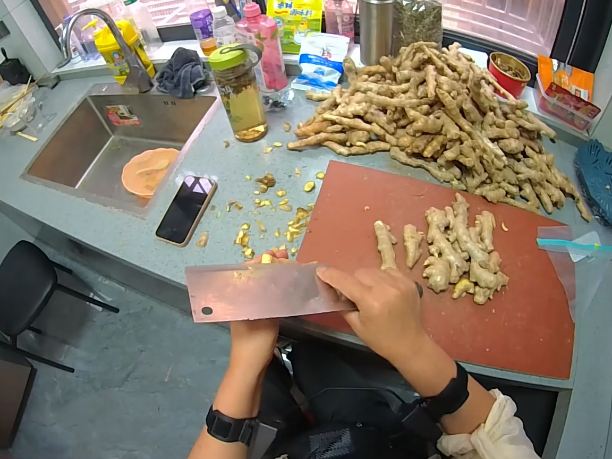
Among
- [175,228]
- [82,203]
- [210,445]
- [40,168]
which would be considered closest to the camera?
[210,445]

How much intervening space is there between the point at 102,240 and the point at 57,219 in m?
0.19

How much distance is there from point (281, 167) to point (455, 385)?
1.592ft

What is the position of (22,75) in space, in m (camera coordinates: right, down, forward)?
(-1.204, -0.697, 0.897)

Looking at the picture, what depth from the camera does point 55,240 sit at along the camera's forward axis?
1419 mm

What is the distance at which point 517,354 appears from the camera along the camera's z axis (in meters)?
0.41

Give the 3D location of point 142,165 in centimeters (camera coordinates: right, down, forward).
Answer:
(-49.8, -20.0, 90.1)

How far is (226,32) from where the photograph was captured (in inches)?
26.81

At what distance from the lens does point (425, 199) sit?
1.811 feet

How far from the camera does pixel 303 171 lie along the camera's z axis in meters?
0.61

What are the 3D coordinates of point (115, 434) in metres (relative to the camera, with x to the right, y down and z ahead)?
(-0.764, 0.893, 1.007)

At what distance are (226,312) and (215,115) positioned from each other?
0.57 meters

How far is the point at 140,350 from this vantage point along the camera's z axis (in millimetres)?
1220

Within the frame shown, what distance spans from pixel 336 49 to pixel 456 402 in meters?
0.76

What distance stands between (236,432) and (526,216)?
23.53 inches

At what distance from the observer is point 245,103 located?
0.58 m

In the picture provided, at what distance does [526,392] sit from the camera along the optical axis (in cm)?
44.5

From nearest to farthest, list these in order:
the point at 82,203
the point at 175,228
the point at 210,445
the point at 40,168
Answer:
the point at 210,445
the point at 175,228
the point at 82,203
the point at 40,168

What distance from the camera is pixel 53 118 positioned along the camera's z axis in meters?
0.83

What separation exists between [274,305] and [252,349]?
0.07 m

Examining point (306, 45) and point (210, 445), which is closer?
point (210, 445)

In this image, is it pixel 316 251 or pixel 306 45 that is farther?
pixel 306 45
